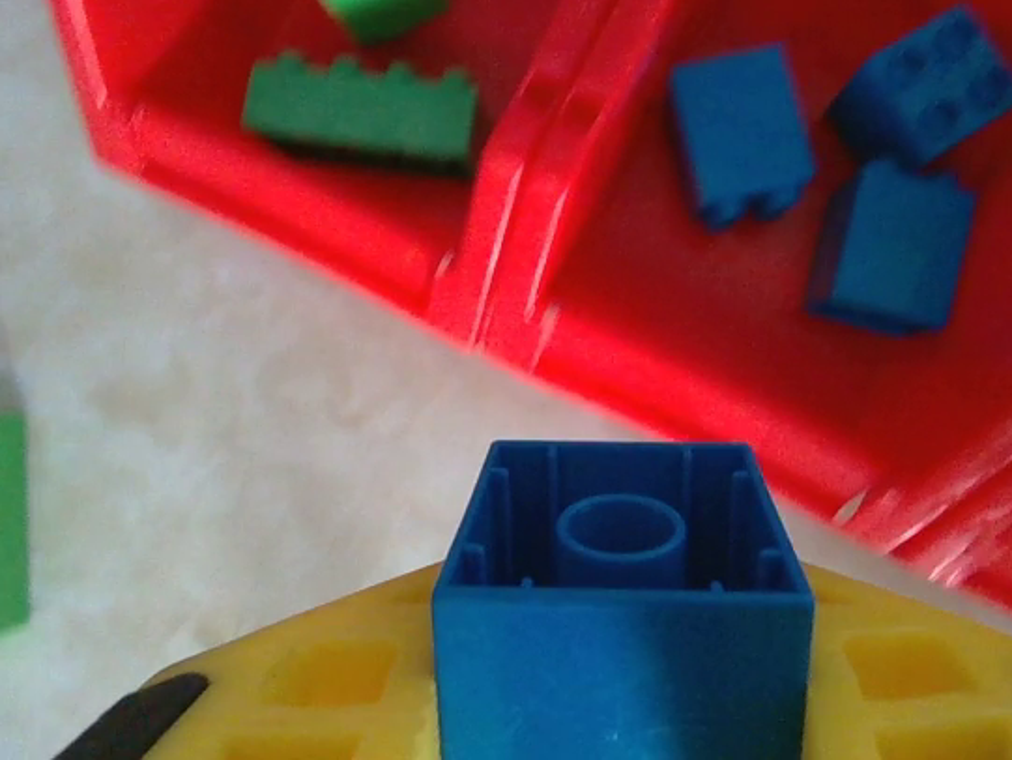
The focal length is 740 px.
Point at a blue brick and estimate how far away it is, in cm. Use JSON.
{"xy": [625, 601], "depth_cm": 6.1}
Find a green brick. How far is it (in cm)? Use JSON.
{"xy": [14, 511], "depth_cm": 21.8}
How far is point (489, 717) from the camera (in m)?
0.063
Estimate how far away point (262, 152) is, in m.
0.194
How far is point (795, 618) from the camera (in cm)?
6.0
